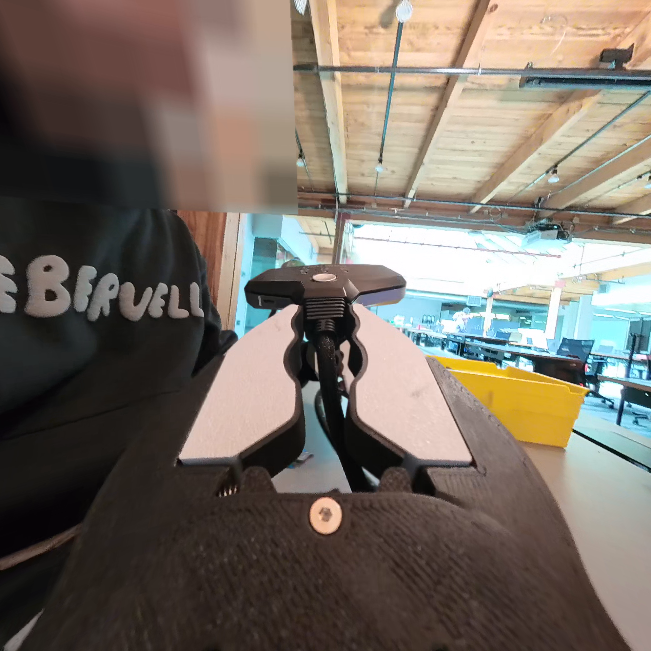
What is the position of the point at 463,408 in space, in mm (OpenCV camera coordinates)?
(38, 23, 75)

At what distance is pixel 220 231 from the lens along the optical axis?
2.924 feet

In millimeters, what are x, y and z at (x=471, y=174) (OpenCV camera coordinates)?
(2375, -2452, 4433)

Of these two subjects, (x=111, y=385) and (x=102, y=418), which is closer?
(x=102, y=418)

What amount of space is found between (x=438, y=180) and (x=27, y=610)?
569.7 centimetres

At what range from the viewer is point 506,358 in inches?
128.26

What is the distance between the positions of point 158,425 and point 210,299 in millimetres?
433

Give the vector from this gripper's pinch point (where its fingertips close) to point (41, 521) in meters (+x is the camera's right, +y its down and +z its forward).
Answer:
(-0.218, 0.158, 0.065)

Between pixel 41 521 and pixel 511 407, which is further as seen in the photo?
pixel 511 407

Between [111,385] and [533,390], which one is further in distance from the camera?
[533,390]

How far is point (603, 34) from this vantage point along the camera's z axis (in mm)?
2214

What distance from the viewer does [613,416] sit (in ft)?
12.190

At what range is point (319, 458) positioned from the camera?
314mm

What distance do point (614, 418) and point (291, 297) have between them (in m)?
5.290

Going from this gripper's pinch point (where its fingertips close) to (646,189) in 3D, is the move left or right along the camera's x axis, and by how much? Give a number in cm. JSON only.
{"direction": "right", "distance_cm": 487.0}

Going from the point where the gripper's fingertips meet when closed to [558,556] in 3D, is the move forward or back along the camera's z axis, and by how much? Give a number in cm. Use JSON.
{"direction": "back", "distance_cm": 9.6}

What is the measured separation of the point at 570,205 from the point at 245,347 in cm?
672.2

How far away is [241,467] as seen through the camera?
6.3 centimetres

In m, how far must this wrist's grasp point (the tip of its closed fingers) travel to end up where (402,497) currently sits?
0.102

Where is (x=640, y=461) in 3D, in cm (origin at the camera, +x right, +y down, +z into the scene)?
(50.0, 21.6, 43.4)

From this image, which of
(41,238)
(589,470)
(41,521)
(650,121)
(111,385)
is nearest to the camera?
(41,521)

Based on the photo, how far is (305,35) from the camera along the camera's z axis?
2.532 meters

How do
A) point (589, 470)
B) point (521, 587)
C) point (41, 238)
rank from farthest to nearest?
1. point (589, 470)
2. point (41, 238)
3. point (521, 587)

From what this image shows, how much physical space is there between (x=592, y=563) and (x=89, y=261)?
0.510 meters

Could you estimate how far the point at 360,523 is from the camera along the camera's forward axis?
0.161 feet

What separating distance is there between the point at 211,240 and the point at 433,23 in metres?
2.970

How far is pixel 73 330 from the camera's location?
0.252 metres
